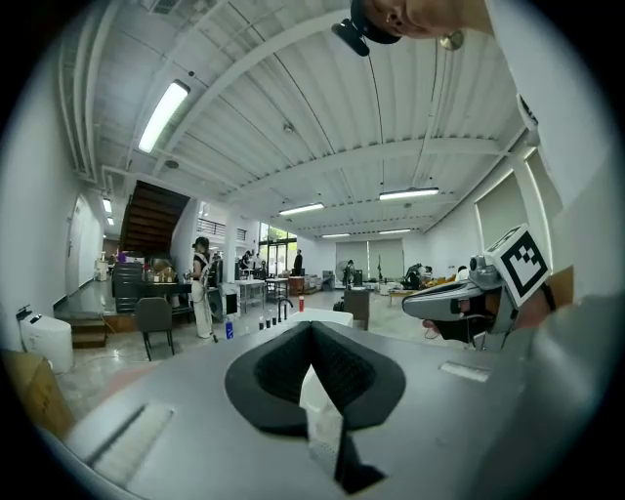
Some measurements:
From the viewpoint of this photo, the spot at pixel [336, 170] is 2367 mm away.
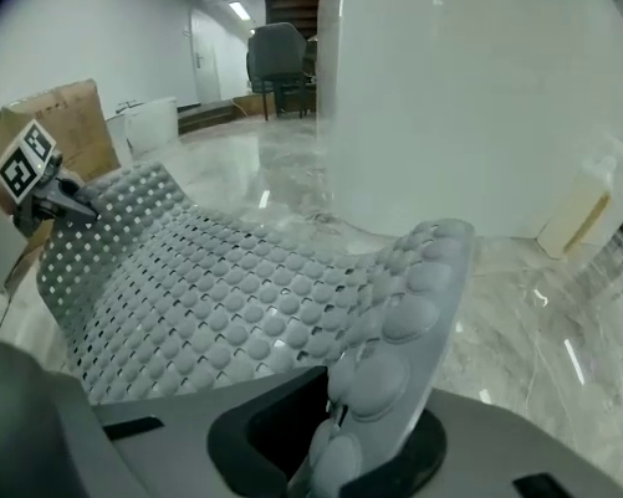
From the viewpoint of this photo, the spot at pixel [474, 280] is 205 mm away.
